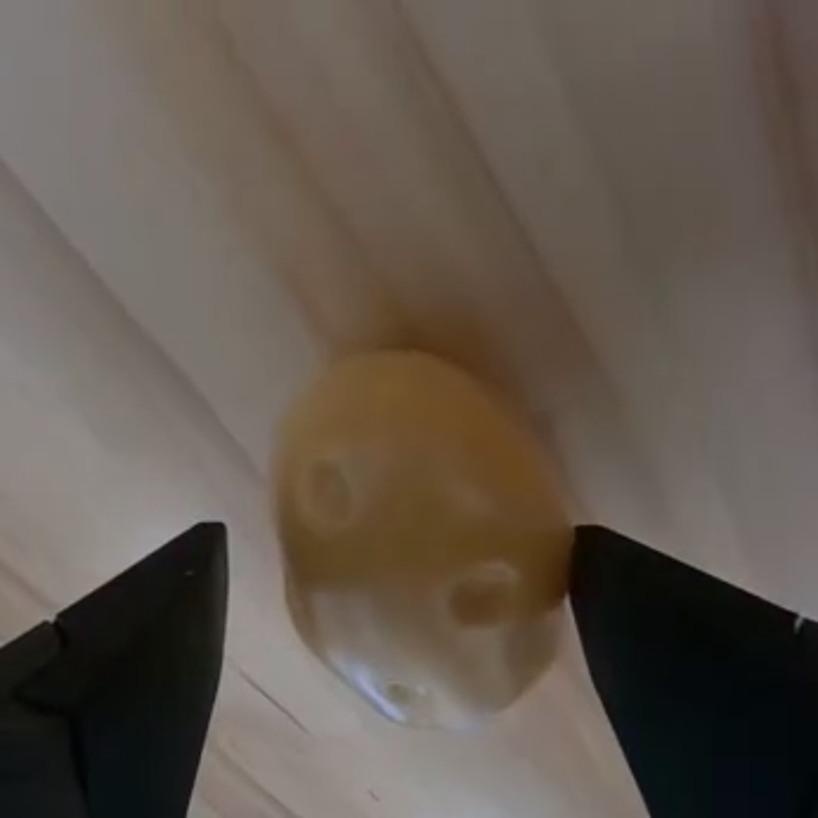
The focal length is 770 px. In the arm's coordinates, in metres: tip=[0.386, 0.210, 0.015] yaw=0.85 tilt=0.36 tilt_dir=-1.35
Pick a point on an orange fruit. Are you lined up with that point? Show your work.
Orange fruit: at (417, 533)
Going straight down, the gripper lands at: (409, 566)
Gap right in the image ≈ 0.001 m
Gap up in the image ≈ 0.013 m
Image right, in the arm's axes = (cos(yaw), sin(yaw)) = (cos(0.85), sin(0.85)) = (0.660, 0.751)
Image up, in the arm's axes = (-sin(yaw), cos(yaw)) = (-0.751, 0.660)
Move = gap right × image right + gap up × image up = 0.001 × (0.660, 0.751) + 0.013 × (-0.751, 0.660) = (-0.009, 0.009) m
New position = tip + move = (0.386, 0.210) + (-0.009, 0.009) = (0.377, 0.219) m
Distance to move = √((-0.009)² + 0.009²) = 0.013 m
Lined up (within 0.02 m)? 0.013 < 0.02, so yes
